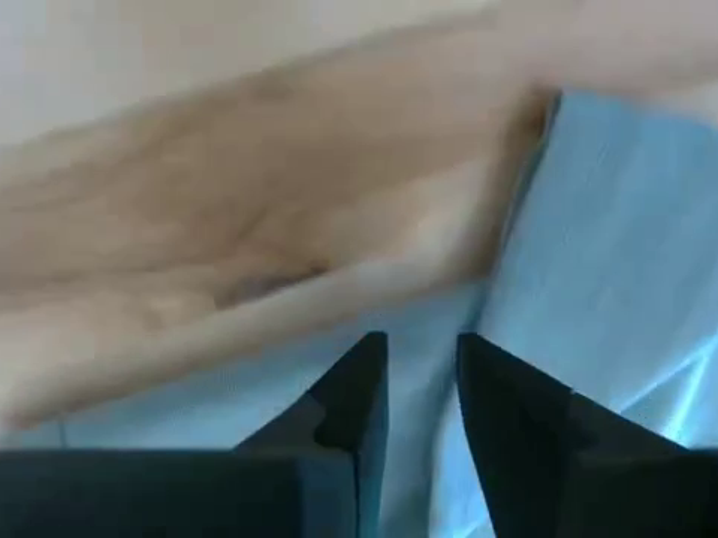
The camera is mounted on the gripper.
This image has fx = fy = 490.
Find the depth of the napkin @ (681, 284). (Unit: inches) Around 5.1 in.
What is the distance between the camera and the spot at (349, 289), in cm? Maybe 11.6 cm.
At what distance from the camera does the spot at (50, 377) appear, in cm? 10.9 cm from the camera.
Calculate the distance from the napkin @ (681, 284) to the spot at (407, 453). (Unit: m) Straight line: 0.092 m.
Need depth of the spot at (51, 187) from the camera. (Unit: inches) Depth: 3.4 in.
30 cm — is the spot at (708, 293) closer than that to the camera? Yes.
